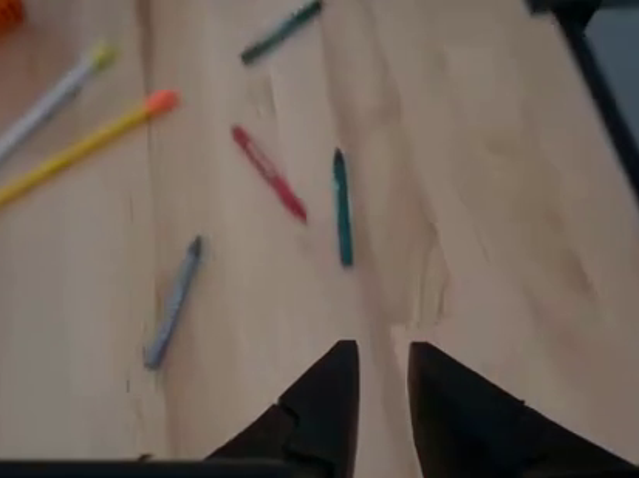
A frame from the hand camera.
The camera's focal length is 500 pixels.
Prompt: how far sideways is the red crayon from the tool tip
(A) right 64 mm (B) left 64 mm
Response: B

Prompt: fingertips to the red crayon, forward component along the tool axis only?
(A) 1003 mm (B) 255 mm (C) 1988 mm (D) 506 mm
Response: B

